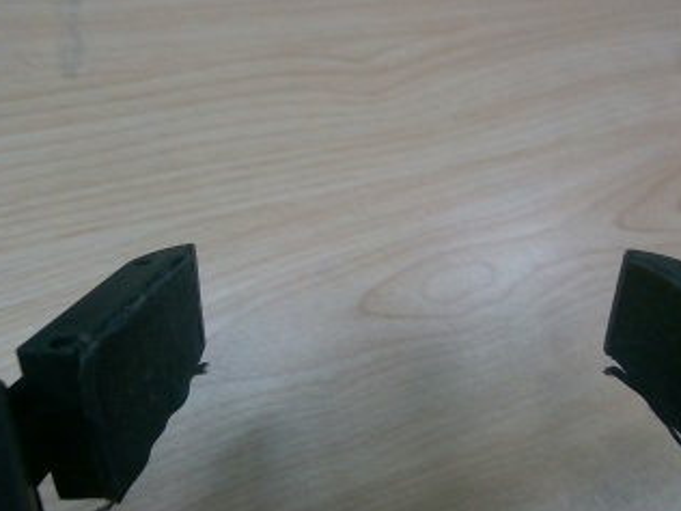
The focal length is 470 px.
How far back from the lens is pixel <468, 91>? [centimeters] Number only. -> 20.2
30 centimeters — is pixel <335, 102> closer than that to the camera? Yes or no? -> Yes
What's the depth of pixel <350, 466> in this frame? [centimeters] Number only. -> 11.0
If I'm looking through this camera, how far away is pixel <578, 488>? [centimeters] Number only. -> 10.8
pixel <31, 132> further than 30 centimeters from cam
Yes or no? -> No
